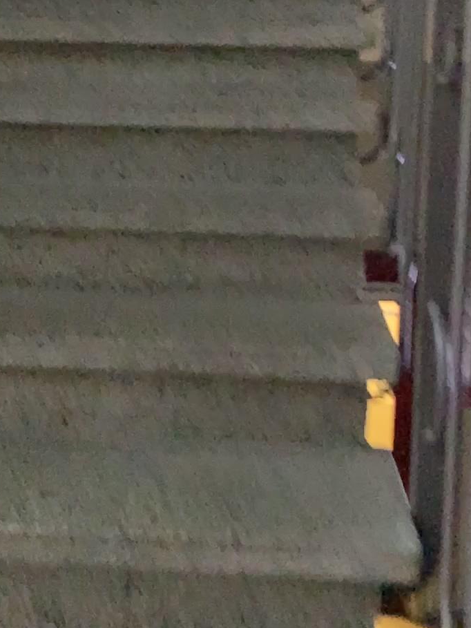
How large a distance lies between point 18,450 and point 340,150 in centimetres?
96

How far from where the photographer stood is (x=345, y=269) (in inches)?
74.1

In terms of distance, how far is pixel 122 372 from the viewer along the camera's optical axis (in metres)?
1.63

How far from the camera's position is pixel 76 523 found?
139cm

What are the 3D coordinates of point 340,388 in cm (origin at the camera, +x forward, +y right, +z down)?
(162, 15, 11)

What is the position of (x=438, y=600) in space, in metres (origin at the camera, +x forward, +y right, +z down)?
(1.27, 0.23, 0.32)

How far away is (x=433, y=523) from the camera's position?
1403mm

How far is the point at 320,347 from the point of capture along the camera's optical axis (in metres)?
1.61

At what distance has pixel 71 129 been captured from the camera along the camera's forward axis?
2278mm

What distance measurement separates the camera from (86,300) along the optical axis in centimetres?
182

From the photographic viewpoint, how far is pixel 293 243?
76.5 inches

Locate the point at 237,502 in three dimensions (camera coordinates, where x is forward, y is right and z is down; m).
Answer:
(1.47, 0.00, 0.25)

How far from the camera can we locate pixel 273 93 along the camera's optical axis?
7.68 feet
